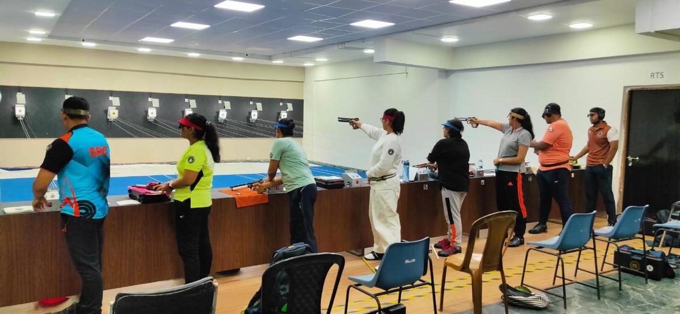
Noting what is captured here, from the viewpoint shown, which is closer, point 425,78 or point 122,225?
point 122,225

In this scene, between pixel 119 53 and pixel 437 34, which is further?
pixel 119 53

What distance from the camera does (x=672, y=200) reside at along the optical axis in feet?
21.5

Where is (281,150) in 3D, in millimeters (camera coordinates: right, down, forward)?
(-480, -51, 4121)

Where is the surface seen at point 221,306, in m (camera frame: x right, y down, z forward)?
(-0.84, 1.06, 3.57)

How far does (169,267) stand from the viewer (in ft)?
12.7

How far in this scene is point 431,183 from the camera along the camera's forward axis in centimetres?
541

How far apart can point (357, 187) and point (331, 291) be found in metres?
1.25

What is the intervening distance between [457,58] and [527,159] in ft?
8.50

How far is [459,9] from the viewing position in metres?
6.84

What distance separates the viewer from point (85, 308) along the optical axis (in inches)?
114

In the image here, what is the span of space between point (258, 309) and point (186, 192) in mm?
1385

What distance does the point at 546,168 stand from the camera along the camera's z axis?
19.0 ft

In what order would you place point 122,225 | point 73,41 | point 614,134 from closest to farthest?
point 122,225 < point 614,134 < point 73,41

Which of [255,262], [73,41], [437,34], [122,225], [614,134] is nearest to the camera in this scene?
[122,225]

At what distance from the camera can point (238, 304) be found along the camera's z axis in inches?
143

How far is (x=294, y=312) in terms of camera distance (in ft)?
7.39

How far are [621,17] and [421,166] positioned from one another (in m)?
3.77

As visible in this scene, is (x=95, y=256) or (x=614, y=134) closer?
(x=95, y=256)

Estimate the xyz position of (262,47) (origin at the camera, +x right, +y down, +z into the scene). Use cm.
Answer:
(-174, -245, 1130)

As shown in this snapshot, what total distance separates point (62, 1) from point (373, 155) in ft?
15.2

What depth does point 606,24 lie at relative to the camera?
23.7 ft

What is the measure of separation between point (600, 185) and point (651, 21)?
6.74ft
